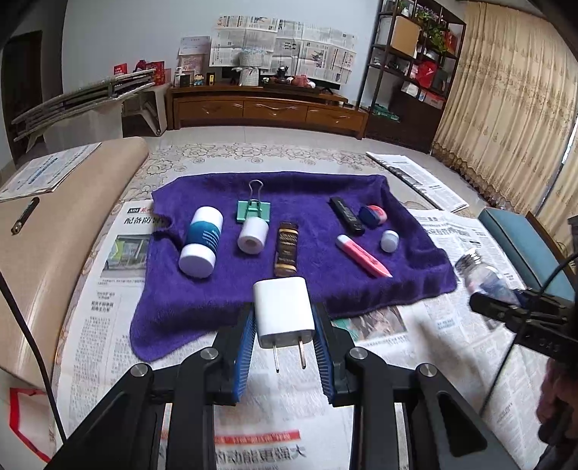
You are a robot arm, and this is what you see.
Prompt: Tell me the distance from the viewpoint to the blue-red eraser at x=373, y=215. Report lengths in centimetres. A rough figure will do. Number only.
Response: 32

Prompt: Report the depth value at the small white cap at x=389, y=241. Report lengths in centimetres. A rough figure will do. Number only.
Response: 28

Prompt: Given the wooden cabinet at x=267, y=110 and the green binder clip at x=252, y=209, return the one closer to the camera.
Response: green binder clip

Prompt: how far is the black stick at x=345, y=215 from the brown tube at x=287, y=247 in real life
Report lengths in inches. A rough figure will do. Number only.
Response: 4

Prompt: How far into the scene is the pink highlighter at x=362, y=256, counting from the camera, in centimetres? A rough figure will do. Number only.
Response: 26

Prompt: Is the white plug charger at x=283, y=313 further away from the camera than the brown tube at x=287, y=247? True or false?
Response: false

